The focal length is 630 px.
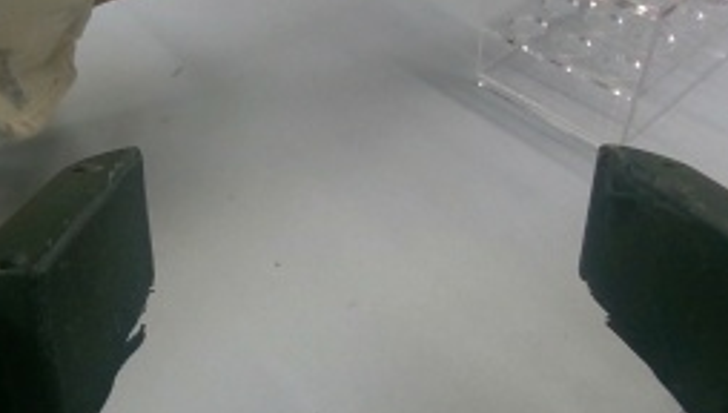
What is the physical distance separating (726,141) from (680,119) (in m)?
0.021

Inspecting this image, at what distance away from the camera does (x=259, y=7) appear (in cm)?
37.8

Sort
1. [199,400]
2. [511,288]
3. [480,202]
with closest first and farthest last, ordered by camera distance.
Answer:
[199,400] < [511,288] < [480,202]

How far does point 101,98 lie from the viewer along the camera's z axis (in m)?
0.327

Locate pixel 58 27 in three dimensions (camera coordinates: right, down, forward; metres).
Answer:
(-0.111, -0.065, 0.216)

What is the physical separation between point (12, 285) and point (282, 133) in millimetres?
240

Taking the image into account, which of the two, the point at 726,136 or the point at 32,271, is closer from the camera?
the point at 32,271

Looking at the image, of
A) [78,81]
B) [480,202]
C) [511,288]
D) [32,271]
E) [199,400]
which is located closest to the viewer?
[32,271]

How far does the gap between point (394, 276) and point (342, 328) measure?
0.097 feet

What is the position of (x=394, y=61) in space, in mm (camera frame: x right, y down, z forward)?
(16, -77, 333)

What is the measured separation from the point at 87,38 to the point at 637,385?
1.126 ft

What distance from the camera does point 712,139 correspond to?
0.281 meters

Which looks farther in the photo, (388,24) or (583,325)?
(388,24)

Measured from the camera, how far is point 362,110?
12.14 inches

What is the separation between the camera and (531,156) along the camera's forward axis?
28.1cm

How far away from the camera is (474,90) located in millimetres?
314

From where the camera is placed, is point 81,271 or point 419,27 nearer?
point 81,271

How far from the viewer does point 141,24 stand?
37.3 centimetres

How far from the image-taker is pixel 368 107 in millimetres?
309

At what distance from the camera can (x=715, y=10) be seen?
32.4 centimetres

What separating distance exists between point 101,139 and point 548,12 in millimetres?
222

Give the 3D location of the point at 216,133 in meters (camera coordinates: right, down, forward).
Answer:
(-0.073, -0.036, 0.303)

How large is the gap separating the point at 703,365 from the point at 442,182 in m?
0.193
